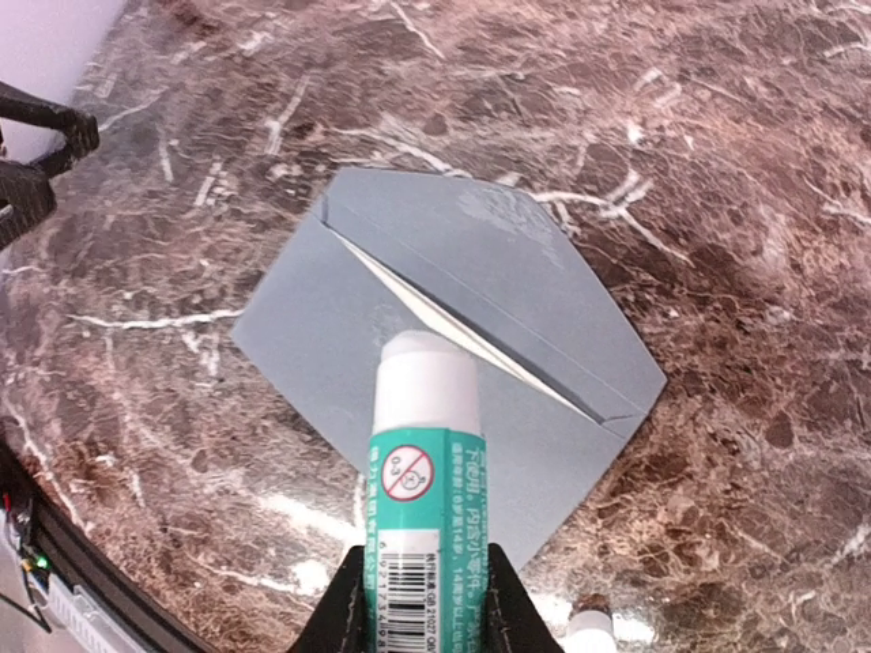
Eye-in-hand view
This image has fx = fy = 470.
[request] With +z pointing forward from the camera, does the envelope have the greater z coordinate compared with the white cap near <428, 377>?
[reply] yes
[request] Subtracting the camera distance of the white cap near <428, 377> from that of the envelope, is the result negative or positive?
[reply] positive
